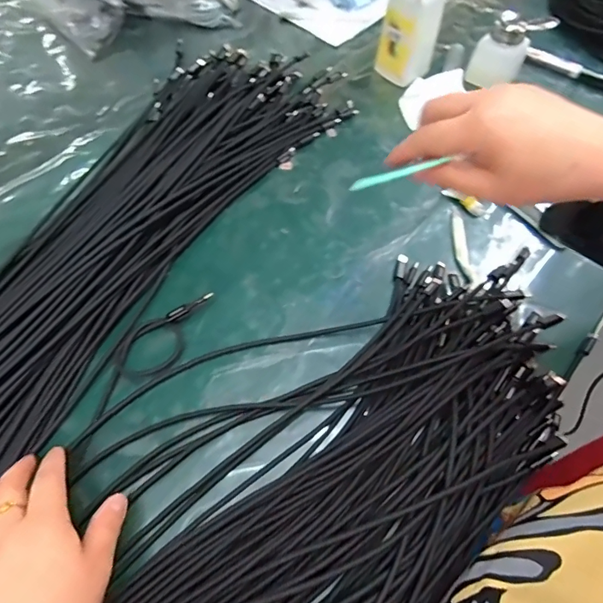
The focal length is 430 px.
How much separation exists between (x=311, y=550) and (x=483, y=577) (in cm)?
10.2

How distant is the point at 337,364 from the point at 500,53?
427 mm

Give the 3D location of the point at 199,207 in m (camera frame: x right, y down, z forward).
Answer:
(-0.098, -0.091, 0.413)

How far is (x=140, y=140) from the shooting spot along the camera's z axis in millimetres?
455

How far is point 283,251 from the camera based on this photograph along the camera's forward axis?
409mm

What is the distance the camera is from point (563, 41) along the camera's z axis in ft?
1.897

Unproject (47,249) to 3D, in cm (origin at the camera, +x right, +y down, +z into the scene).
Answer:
(-23.1, -4.7, 39.3)

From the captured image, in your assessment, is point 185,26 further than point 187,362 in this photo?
Yes

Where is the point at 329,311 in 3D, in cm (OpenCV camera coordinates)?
(2.5, 0.9, 38.0)

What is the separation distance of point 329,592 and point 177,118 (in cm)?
45.2

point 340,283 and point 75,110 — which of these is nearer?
point 340,283

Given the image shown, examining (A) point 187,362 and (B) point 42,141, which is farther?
(B) point 42,141

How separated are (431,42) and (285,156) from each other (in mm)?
235

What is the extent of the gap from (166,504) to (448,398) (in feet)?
0.704

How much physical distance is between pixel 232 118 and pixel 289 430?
32.3 cm

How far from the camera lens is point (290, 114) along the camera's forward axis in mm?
489

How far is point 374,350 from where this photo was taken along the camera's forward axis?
0.354 metres

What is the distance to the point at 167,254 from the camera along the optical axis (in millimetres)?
397

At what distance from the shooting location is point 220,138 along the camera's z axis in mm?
437

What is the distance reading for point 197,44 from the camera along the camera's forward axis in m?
0.567

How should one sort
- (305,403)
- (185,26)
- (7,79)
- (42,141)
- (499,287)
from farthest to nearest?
(185,26), (7,79), (42,141), (499,287), (305,403)

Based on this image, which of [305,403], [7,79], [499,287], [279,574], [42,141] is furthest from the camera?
[7,79]

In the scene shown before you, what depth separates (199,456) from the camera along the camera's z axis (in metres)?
0.327
